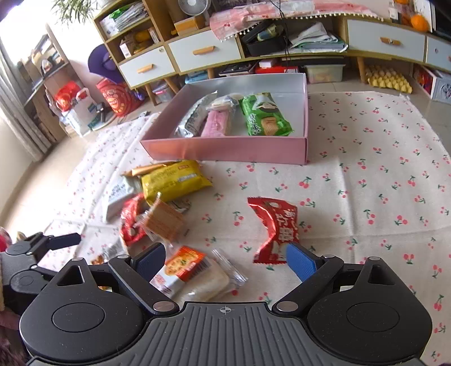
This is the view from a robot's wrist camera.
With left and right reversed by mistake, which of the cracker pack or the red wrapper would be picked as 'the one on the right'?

the cracker pack

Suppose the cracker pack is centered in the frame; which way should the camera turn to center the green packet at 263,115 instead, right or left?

right

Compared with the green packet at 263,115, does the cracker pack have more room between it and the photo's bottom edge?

no

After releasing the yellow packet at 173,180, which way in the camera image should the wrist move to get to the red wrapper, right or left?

right

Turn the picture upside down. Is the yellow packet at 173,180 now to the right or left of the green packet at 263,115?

right

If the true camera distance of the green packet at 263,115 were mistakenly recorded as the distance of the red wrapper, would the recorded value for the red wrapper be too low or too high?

too high

